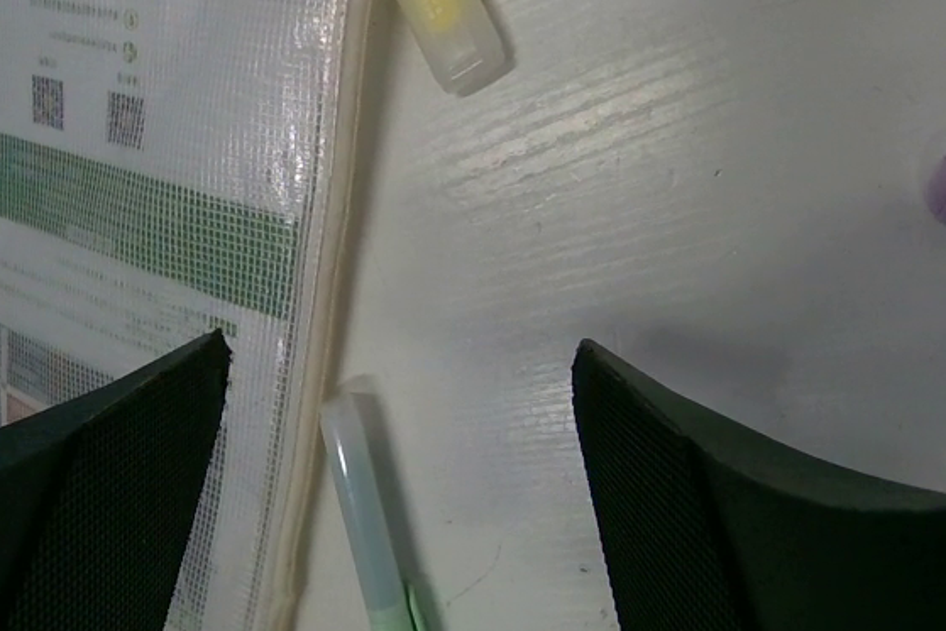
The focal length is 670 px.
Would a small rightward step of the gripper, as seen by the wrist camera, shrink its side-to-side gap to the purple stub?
Yes.

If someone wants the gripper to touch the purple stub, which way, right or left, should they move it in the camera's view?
Right.

